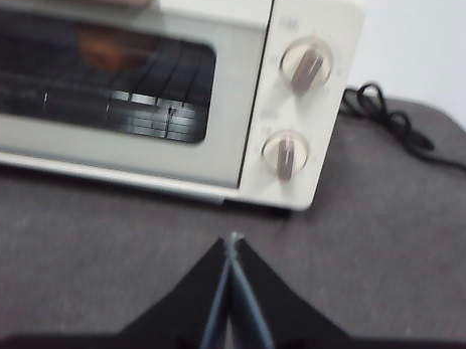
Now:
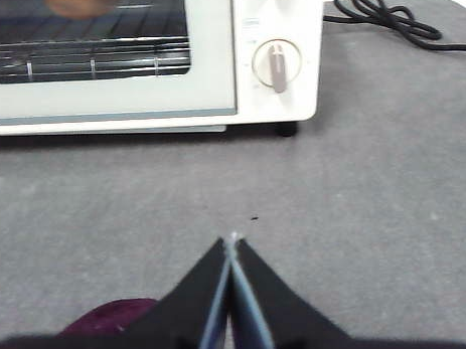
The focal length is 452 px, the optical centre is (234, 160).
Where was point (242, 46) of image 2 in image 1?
[256, 133]
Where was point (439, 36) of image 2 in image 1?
[431, 148]
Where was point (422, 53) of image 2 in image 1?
[413, 161]
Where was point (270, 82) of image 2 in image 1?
[275, 170]
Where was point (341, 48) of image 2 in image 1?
[340, 140]
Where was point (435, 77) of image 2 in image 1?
[423, 188]
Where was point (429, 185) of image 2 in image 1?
[407, 298]
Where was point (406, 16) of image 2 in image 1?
[404, 122]
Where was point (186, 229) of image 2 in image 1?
hidden
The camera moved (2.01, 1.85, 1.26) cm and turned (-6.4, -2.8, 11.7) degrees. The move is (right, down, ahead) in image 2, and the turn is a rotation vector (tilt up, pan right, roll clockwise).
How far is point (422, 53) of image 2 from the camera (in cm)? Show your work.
Match in image 1: (413, 161)
Lens distortion: small
Corrected for the turn = (413, 161) rotated by (6.4, 2.8, -11.7) degrees = (432, 70)
Disparity in y = 70 − 53 = 17 px
Pixels from centre = 70 − 160 = -90 px
Depth = (focal length × move down − pixels from centre × move ahead) / disparity = (452 × 1.85 − (-90) × 1.26) / 17 = (836.2 − (-113.4)) / 17 = 949.6 / 17 = 55.9 cm
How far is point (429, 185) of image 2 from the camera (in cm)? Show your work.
Match in image 1: (407, 298)
Lens distortion: small
Corrected for the turn = (407, 298) rotated by (6.4, 2.8, -11.7) degrees = (448, 207)
Disparity in y = 207 − 185 = 22 px
Pixels from centre = 207 − 160 = 47 px
Depth = (focal length × move down − pixels from centre × move ahead) / disparity = (452 × 1.85 − 47 × 1.26) / 22 = (836.2 − 59.22) / 22 = 776.98 / 22 = 35.3 cm
